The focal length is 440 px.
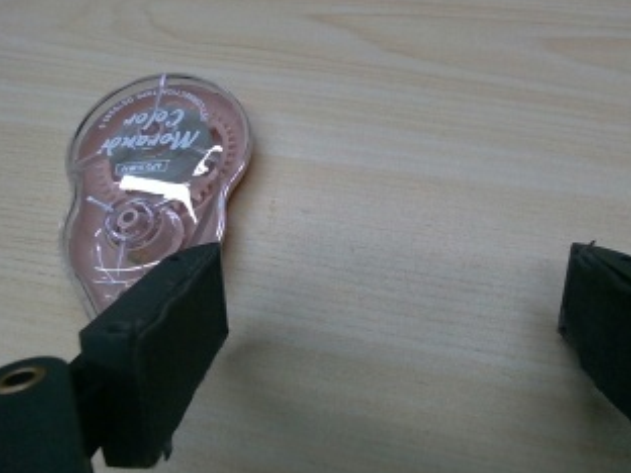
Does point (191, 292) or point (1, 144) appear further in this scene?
point (1, 144)

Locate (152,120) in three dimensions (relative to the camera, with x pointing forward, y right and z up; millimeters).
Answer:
(129, -46, 33)

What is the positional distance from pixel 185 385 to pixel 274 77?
11.6cm

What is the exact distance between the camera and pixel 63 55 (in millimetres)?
178

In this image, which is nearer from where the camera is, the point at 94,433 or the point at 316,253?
the point at 94,433

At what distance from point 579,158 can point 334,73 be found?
0.279 ft

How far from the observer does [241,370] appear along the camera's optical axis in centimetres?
10.7

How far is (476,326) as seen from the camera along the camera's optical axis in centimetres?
10.4

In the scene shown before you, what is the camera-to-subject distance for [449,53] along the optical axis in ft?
0.503

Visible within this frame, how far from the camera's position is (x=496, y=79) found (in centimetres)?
14.4

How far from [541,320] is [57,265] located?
5.11 inches

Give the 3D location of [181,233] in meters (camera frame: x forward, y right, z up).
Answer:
(0.115, -0.034, 0.001)

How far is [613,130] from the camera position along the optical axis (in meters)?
0.128

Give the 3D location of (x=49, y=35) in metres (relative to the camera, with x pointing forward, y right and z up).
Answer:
(0.186, -0.106, 0.081)

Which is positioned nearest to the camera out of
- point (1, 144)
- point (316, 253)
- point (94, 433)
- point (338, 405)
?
point (94, 433)

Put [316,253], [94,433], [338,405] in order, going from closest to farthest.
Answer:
1. [94,433]
2. [338,405]
3. [316,253]

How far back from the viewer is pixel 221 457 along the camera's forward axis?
0.098 m

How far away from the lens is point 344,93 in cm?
14.9

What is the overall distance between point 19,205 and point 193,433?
0.092 metres

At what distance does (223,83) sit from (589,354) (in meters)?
0.139

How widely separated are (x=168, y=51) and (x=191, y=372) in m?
0.138

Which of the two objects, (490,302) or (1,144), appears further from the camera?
(1,144)

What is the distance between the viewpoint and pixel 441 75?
14.8 centimetres
